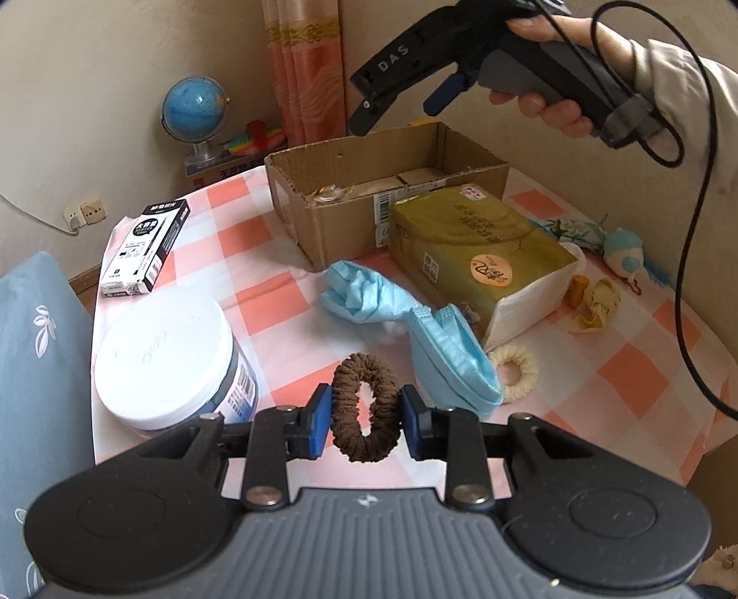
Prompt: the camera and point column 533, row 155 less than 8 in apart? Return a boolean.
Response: false

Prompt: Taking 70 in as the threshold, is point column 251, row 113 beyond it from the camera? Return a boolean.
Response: false

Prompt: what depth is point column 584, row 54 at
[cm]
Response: 13.5 cm

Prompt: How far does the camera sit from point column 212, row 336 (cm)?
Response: 18.5 cm

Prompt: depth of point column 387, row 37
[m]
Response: 0.579 m

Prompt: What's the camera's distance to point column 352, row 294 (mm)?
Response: 222 mm

